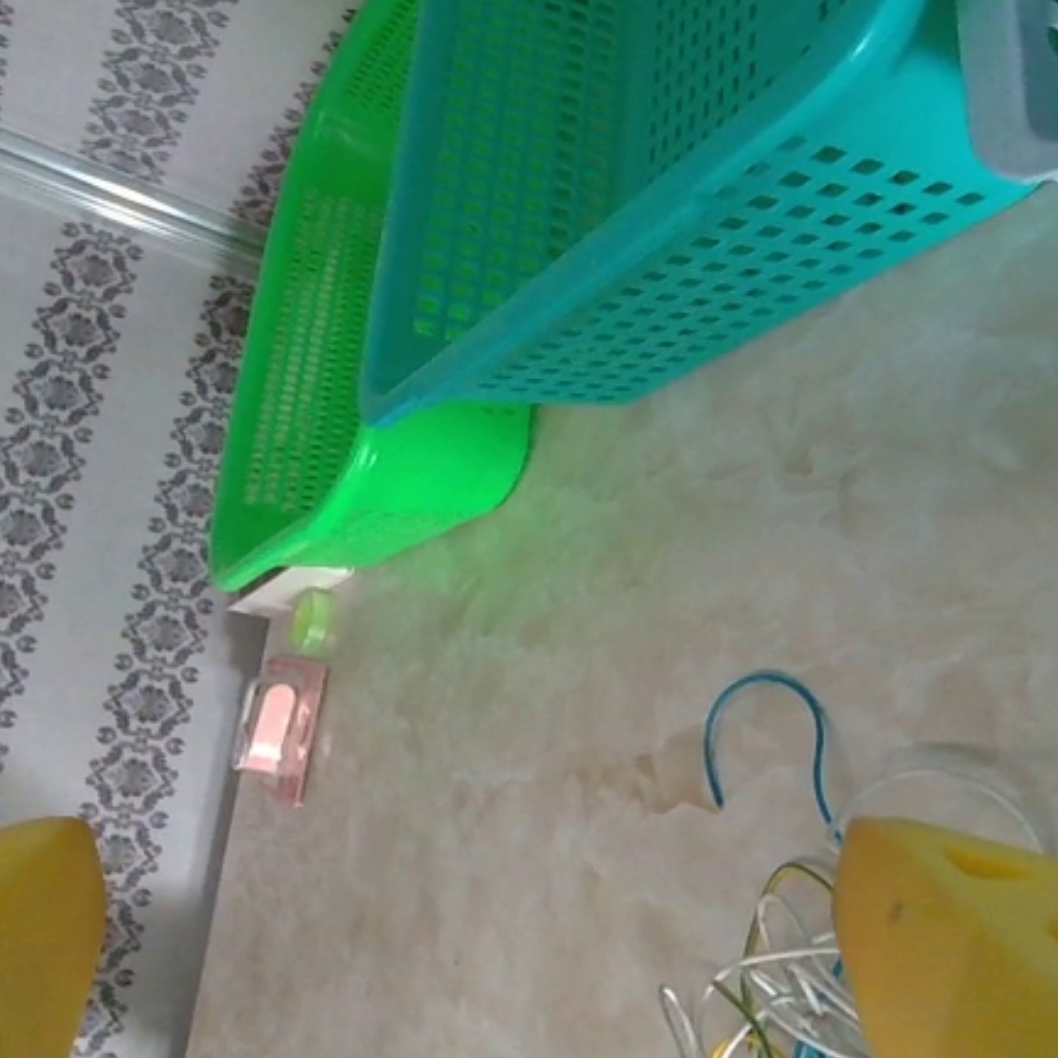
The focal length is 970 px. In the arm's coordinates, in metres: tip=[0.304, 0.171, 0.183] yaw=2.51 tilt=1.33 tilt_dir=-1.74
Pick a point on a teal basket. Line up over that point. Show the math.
Teal basket: at (685, 116)
Spot straight below the gripper: right of the picture
Offset right in the picture ~ -0.082 m
Offset up in the picture ~ 0.350 m
Picture right, in the arm's axes = (cos(yaw), sin(yaw)) = (cos(2.51), sin(2.51)) = (-0.807, 0.590)
Picture up, in the arm's axes = (-sin(yaw), cos(yaw)) = (-0.590, -0.807)
Move = offset right * picture right + offset up * picture up = -0.082 * (-0.807, 0.590) + 0.350 * (-0.590, -0.807) = (-0.140, -0.331) m
Target = tip + move = (0.304, 0.171) + (-0.140, -0.331) = (0.164, -0.160) m
Length of the move = sqrt((-0.140)**2 + (-0.331)**2) = 0.359 m
Lined up to begin with (within 0.02 m)? 0.359 >= 0.02, so no
